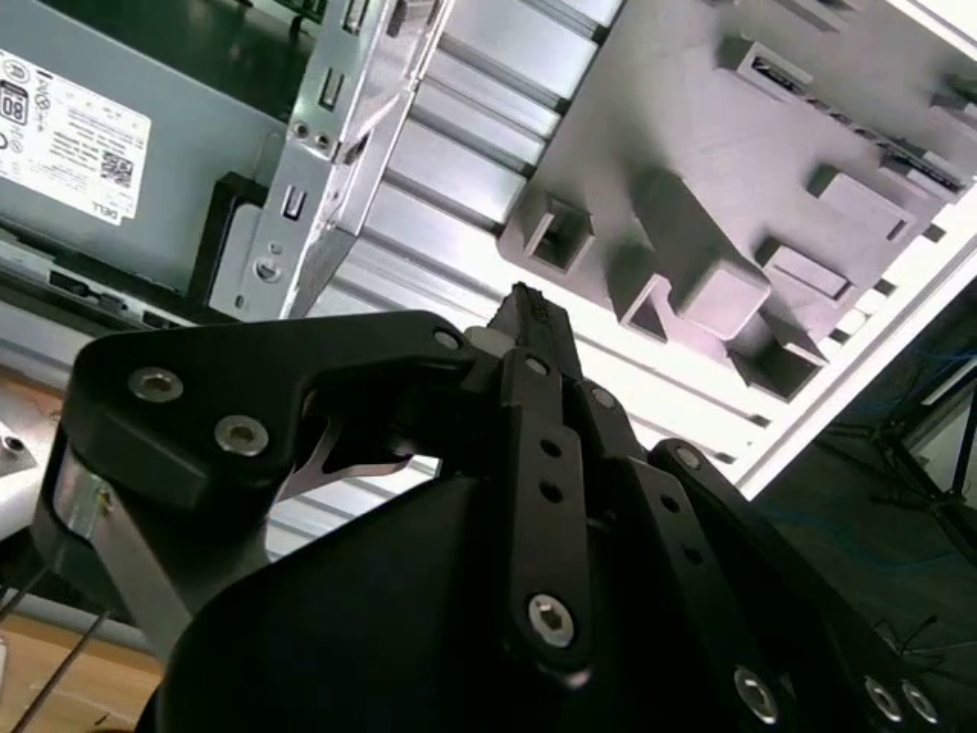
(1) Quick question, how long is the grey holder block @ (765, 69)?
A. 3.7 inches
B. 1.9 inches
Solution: B
